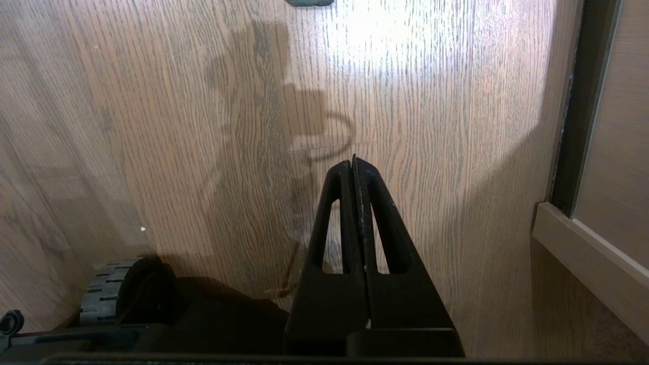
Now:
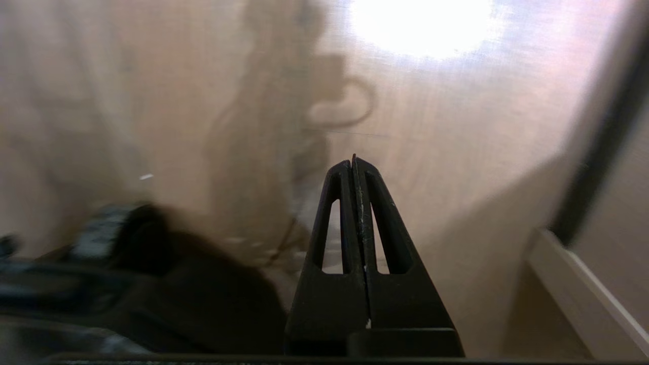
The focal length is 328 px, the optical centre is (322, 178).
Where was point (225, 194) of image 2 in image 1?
[222, 231]
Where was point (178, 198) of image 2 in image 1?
[177, 244]
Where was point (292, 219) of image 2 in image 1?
[294, 243]
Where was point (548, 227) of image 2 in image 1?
[546, 199]
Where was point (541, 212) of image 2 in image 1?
[535, 185]
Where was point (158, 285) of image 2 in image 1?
[168, 331]
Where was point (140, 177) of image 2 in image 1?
[138, 230]
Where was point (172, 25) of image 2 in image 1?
[142, 79]
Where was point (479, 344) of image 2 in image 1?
[509, 333]
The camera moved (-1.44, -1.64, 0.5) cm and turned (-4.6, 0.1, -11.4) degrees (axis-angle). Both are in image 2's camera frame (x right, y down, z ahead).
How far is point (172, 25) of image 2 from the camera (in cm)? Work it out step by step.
Same point in image 1: (142, 79)
Lens distortion: small
With the camera's turn undone = (142, 79) rotated by (4.6, -0.1, 11.4) degrees = (162, 14)
Parallax in y = 14 - 25 = -11 px
Pixels from centre = 14 - 178 = -164 px
Depth = (focal length * move down - pixels from centre * move ahead) / parallax = (328 * (-1.64) - (-164) * 0.5) / (-11) = (-537.92 - (-82)) / (-11) = -455.92 / (-11) = 41.4 cm
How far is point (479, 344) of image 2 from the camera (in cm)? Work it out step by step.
Same point in image 1: (509, 333)
Lens distortion: small
With the camera's turn undone = (509, 333) rotated by (4.6, -0.1, 11.4) degrees = (471, 334)
Parallax in y = 334 - 344 = -10 px
Pixels from centre = 334 - 178 = 156 px
Depth = (focal length * move down - pixels from centre * move ahead) / parallax = (328 * (-1.64) - 156 * 0.5) / (-10) = (-537.92 - 78) / (-10) = -615.92 / (-10) = 61.6 cm
